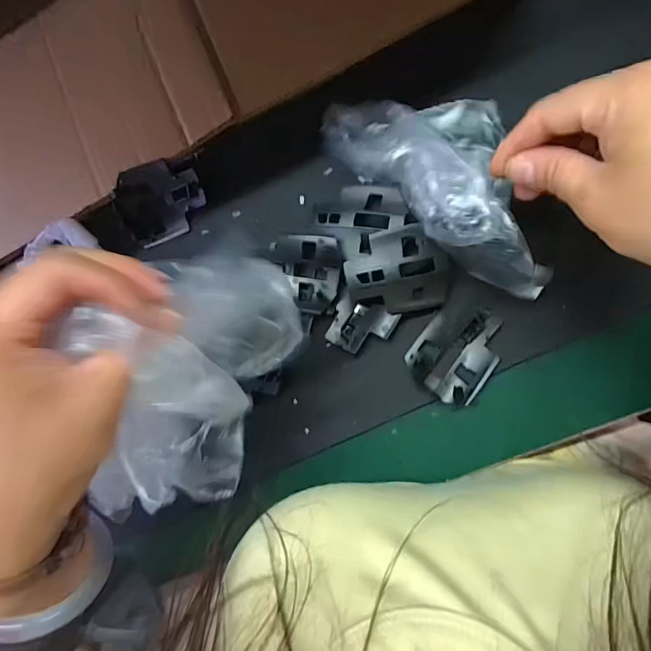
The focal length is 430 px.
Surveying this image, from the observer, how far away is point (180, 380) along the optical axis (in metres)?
0.197

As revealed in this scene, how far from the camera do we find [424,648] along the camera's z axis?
0.161m

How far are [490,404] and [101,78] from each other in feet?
1.238

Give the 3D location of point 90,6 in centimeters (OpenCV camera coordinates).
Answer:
(-17.7, -24.0, 32.7)

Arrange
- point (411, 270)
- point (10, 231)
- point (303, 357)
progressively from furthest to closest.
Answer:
point (10, 231), point (303, 357), point (411, 270)

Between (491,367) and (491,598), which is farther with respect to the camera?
(491,367)

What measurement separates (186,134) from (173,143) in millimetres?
14

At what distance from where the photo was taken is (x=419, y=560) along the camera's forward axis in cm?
18.7

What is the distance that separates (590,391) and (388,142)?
207mm

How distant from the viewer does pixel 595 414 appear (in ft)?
0.947

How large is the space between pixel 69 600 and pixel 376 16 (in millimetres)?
459

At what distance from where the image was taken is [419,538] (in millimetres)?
196

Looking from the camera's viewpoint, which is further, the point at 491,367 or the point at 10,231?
the point at 10,231

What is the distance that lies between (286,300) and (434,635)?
6.31 inches

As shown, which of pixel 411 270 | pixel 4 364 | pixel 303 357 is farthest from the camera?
pixel 303 357

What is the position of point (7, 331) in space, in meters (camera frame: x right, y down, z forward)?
(-0.117, 0.002, 0.159)

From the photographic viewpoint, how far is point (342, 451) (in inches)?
12.42

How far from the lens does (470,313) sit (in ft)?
0.941

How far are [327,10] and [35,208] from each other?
1.084 feet

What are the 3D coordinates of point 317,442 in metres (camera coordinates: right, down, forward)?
(-0.006, 0.085, 0.316)

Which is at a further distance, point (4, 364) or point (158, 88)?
point (158, 88)

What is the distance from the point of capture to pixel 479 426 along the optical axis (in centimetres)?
30.7

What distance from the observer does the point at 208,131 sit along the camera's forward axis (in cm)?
29.9
